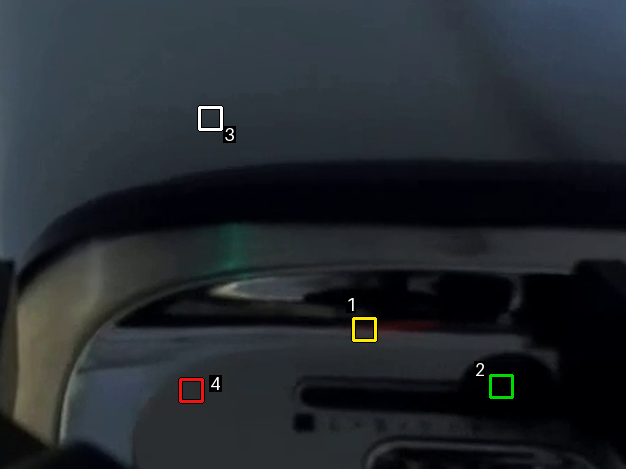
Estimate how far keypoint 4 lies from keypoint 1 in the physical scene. 3.0 cm
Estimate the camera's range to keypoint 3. 19.4 cm
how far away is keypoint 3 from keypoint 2 7.0 cm
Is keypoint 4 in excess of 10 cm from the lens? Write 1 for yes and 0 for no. 1
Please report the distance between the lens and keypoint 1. 17.4 cm
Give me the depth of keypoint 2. 17.3 cm
